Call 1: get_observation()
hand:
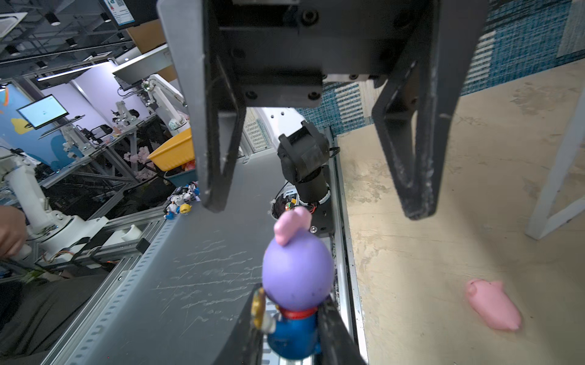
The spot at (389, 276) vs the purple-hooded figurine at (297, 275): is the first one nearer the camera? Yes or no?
No.
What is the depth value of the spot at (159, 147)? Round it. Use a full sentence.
The z-distance from the camera to the spot at (159, 147) is 70 centimetres.
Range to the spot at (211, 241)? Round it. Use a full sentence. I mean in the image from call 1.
The camera's distance to the spot at (211, 241) comes out to 47 centimetres.
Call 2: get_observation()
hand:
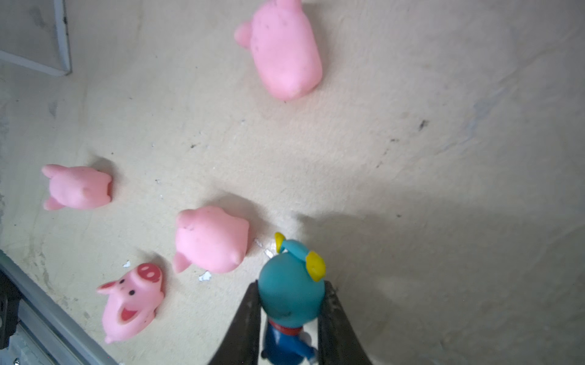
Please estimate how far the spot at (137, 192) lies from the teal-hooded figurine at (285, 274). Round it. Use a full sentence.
The 3D distance between the spot at (137, 192) and the teal-hooded figurine at (285, 274) comes to 14 centimetres.
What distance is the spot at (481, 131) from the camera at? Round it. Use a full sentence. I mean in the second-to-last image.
The z-distance from the camera to the spot at (481, 131) is 41 centimetres.
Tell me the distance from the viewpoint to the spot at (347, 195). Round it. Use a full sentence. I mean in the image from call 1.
The camera's distance to the spot at (347, 195) comes out to 42 centimetres.
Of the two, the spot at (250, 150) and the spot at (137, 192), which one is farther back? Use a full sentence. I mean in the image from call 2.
Between the spot at (250, 150) and the spot at (137, 192), the one lying at greater depth is the spot at (137, 192).
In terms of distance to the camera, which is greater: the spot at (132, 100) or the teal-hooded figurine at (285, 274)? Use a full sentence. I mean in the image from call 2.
Depth comparison of the spot at (132, 100) and the teal-hooded figurine at (285, 274): the farther is the spot at (132, 100).
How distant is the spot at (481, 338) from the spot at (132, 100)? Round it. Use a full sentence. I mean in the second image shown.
The distance from the spot at (132, 100) to the spot at (481, 338) is 25 centimetres.
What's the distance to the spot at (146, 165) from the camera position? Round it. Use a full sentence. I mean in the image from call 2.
Judging by eye, the spot at (146, 165) is 16 centimetres from the camera.
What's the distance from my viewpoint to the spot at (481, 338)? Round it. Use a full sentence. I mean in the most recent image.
Looking through the camera, the spot at (481, 338) is about 9 centimetres away.
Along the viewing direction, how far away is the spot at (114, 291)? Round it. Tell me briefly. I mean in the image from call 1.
The spot at (114, 291) sits 47 centimetres from the camera.
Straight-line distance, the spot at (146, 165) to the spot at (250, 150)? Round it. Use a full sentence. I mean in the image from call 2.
The direct distance between the spot at (146, 165) and the spot at (250, 150) works out to 9 centimetres.
